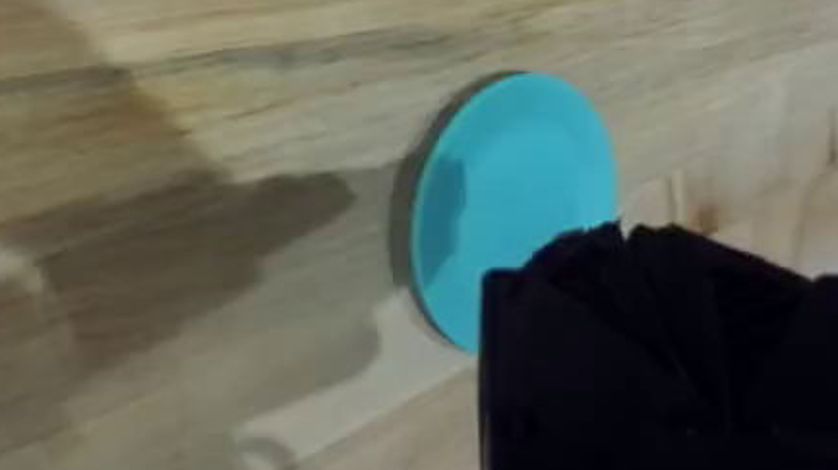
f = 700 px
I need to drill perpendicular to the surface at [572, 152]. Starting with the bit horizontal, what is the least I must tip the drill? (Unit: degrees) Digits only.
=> 83
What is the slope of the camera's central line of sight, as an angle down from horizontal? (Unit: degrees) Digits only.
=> 50
